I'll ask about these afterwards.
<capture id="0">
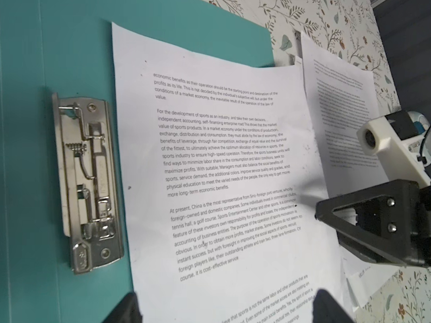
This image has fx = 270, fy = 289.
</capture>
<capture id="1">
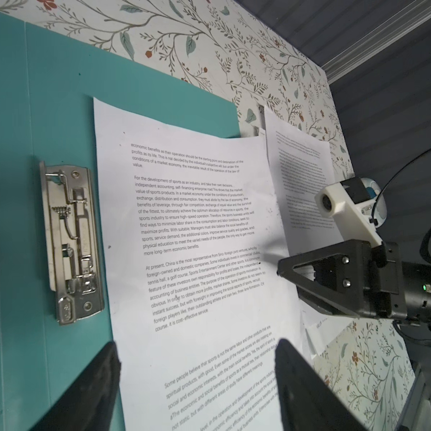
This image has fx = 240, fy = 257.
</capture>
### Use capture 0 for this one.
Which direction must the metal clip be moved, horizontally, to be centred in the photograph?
right

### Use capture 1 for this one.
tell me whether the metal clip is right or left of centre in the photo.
left

